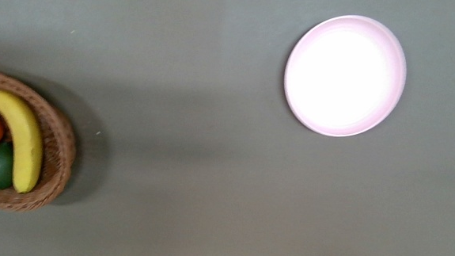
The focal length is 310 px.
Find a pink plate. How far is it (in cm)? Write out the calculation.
Position in the image: (346, 74)
Opposite edges: (300, 121), (390, 31)
Size in the image = sqrt((390 - 300)^2 + (121 - 31)^2) = 127 px
Real size ≈ 20.3 cm
Depth = focal length * real size / size in the image = 310 * 20.3 / 127 = 49.6 cm
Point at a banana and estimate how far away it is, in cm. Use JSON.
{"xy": [21, 139], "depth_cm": 52.7}
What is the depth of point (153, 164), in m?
0.590
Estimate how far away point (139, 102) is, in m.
0.556
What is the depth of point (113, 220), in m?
0.628
